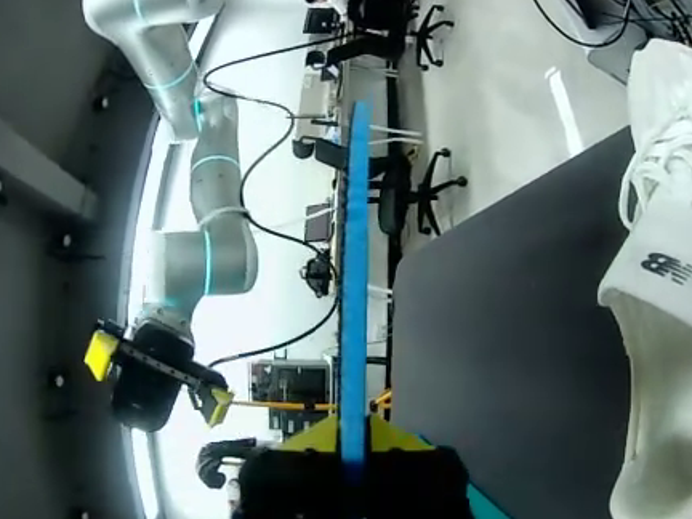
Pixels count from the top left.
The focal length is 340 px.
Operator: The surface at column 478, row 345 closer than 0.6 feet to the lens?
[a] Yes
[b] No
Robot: [b]
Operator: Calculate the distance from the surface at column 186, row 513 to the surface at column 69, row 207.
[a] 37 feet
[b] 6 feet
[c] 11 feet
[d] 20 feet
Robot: [c]
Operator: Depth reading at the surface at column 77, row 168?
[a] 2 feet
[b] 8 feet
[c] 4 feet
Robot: [b]
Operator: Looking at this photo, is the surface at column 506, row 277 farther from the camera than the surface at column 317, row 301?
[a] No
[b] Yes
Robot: [a]
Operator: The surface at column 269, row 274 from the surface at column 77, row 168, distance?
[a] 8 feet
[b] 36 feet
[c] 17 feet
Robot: [a]
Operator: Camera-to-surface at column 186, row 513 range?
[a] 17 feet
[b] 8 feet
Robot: [b]
